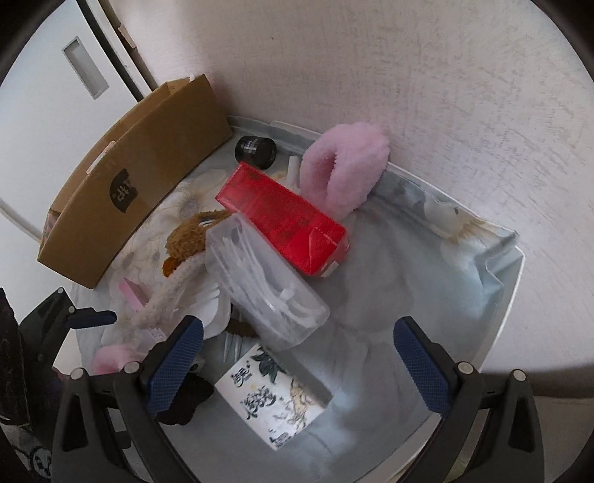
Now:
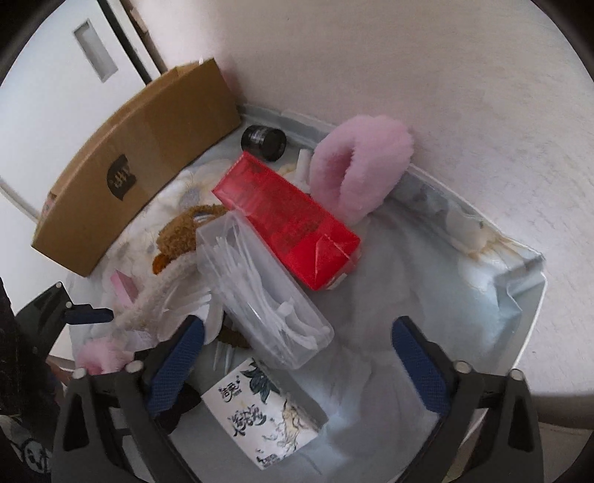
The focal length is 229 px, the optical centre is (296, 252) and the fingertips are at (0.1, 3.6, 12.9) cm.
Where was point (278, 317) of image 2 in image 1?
[281, 301]
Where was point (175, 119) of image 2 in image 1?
[170, 133]
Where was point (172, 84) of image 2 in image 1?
[166, 100]
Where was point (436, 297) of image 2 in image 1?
[421, 280]
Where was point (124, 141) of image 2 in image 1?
[124, 156]
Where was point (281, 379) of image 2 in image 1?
[286, 362]
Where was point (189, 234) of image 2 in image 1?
[197, 237]
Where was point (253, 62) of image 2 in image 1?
[241, 78]
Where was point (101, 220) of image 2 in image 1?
[105, 232]
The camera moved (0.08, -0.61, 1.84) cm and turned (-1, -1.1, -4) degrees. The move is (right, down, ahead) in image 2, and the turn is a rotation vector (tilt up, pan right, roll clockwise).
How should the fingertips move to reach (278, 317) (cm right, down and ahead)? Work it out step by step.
Match in image 1: (281, 301)
Lens distortion: small
Corrected for the turn = (281, 301) rotated by (1, 1.1, 4) degrees = (282, 296)
Shift in y = 296 - 317 = -21 px
Pixels from centre = 296 - 252 = 44 px
Depth = (focal length * move down - pixels from centre * move ahead) / shift = (229 * (-0.61) - 44 * 1.84) / (-21) = (-139.69 - 80.96) / (-21) = -220.65 / (-21) = 10.5 cm
Right of the camera = (x - centre x) * depth / focal length = (278 - 296) * 10.5 / 229 = -0.8 cm
Down from the camera = (y - centre y) * depth / focal length = (317 - 252) * 10.5 / 229 = 3.0 cm
Offset = (right, down, depth) - fingertips = (-0.8, 3.0, 10.5) - (0.1, 3.6, 12.9) = (-0.9, -0.6, -2.4) cm
Between the fingers? maybe
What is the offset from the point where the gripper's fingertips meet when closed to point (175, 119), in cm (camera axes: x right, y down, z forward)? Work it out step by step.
Match in image 1: (170, 133)
Lens distortion: too large to triangulate
Depth ≈ 18.8 cm
Right of the camera ≈ -12.9 cm
Down from the camera ≈ -14.3 cm
Offset = (right, down, depth) - fingertips = (-12.9, -14.3, 18.8) - (0.1, 3.6, 12.9) = (-13.0, -17.9, 5.9) cm
Between the fingers? no
